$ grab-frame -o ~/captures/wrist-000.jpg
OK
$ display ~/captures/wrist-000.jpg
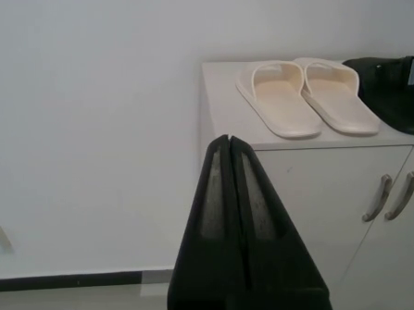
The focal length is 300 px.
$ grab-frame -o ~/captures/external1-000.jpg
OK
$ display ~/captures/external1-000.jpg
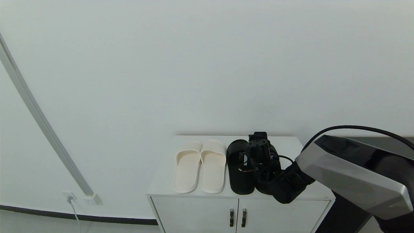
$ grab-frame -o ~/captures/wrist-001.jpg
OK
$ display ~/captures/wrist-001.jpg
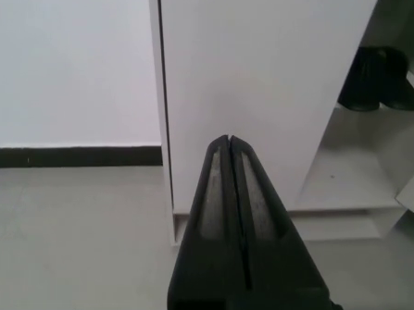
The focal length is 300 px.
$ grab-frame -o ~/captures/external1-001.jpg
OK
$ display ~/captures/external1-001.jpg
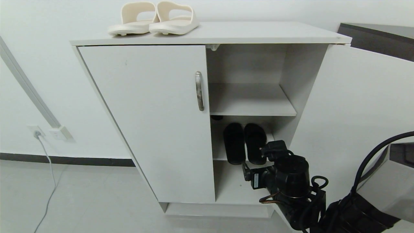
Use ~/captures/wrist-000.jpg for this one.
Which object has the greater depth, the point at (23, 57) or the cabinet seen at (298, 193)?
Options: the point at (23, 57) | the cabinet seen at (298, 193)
the point at (23, 57)
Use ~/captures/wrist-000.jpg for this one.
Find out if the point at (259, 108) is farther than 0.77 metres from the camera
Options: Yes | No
No
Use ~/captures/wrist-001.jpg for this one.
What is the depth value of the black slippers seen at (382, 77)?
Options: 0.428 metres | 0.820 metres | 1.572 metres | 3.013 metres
0.428 metres
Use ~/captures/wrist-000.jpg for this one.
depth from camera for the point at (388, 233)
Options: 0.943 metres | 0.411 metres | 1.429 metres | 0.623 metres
0.411 metres
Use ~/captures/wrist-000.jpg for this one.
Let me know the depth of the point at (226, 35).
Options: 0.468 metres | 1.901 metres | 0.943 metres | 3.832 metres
0.468 metres
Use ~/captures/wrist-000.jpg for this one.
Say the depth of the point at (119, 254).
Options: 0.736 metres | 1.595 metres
0.736 metres
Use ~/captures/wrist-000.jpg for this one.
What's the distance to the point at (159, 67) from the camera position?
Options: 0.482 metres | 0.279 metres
0.482 metres
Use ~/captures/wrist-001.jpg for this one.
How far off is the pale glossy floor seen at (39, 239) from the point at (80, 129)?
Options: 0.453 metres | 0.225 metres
0.225 metres
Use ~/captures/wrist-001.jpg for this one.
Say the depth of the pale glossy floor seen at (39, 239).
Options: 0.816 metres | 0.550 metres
0.550 metres
